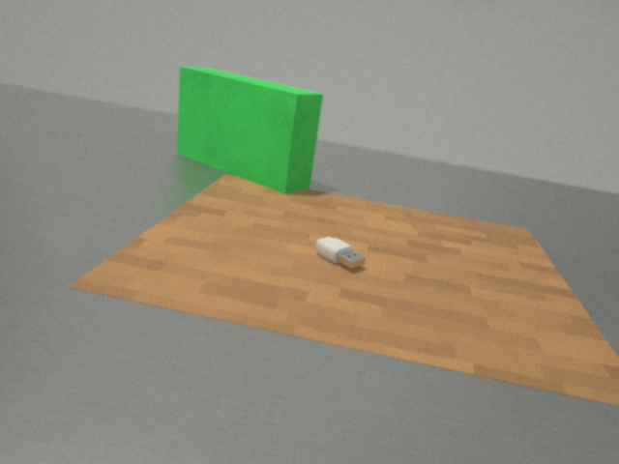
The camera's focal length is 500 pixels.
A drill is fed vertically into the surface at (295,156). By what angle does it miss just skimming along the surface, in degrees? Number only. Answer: 0
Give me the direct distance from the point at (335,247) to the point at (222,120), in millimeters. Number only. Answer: 197
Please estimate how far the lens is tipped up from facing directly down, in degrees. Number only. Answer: 69
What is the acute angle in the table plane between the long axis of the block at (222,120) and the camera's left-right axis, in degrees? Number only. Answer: 38
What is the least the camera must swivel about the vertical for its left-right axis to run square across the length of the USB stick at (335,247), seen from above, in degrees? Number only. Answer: 46
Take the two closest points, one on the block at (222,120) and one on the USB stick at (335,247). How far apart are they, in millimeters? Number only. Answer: 107
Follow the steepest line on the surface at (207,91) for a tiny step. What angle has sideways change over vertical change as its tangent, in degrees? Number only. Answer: 0
